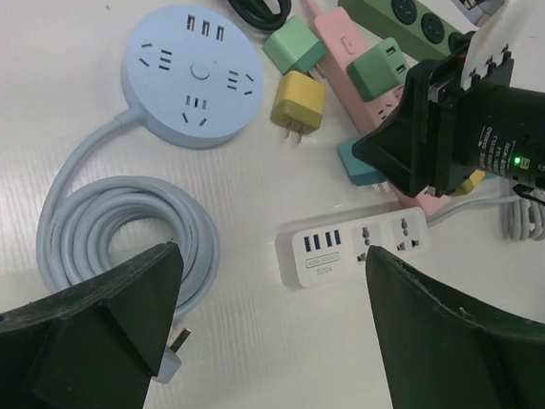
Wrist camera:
Measured from the camera, point <352, 316> is 35.9 centimetres away.
The range from the camera to point <118, 307> is 9.5 centimetres.
Between point <376, 72> and point <90, 94>, the one lying at greater depth is point <376, 72>.
Point <285, 130> is at a depth of 35.1 centimetres.
